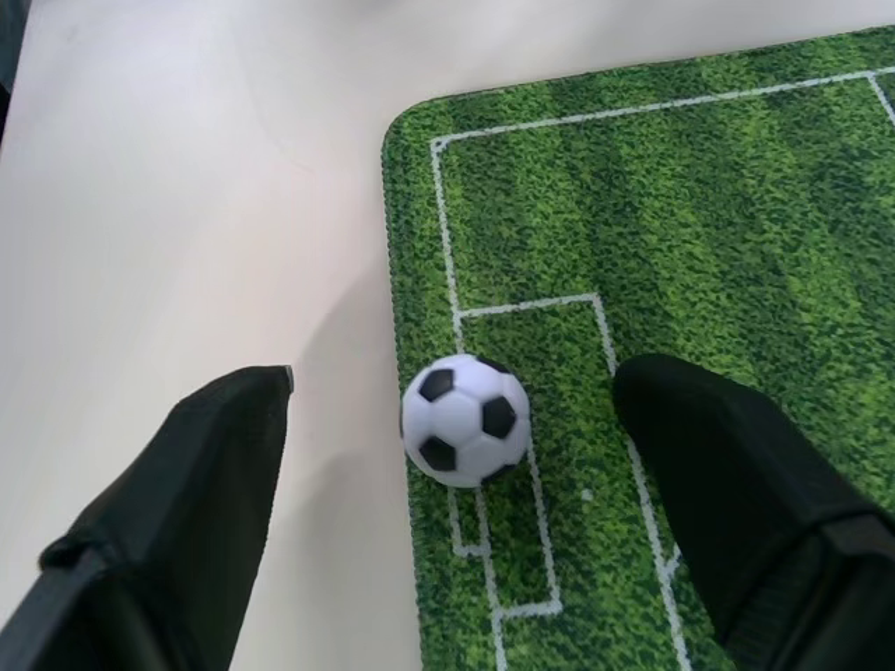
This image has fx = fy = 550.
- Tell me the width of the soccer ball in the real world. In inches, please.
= 0.9
